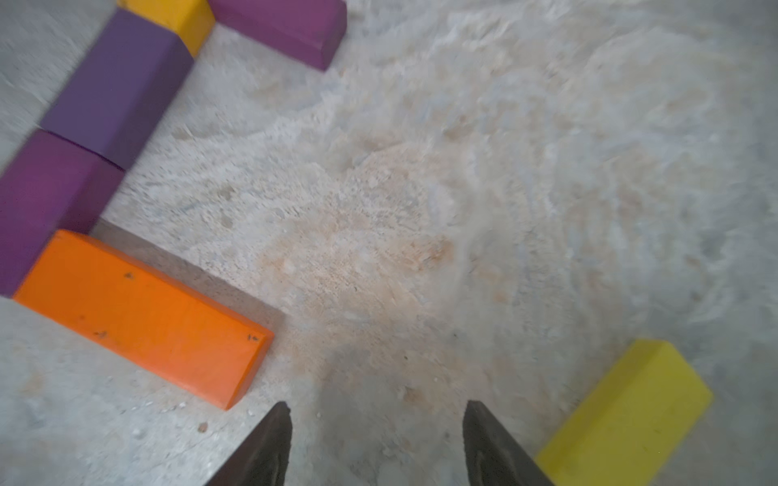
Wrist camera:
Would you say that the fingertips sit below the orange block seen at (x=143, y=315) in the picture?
yes

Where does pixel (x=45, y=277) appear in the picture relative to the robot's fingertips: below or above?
above

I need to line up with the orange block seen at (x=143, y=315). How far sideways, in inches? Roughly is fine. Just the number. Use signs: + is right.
-4

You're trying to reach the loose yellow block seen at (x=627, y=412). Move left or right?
right

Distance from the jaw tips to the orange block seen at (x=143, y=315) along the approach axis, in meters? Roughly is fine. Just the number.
0.02

